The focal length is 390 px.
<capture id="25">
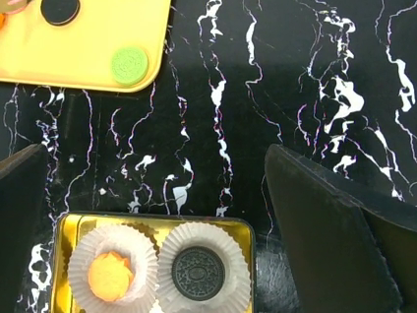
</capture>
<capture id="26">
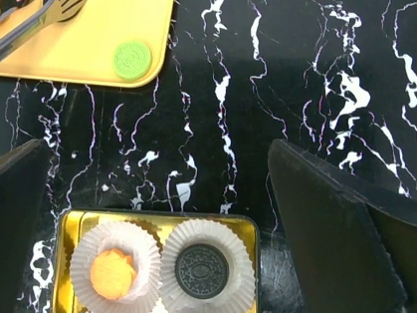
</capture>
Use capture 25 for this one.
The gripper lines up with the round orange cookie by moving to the left.
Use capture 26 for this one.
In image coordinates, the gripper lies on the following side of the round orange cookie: right.
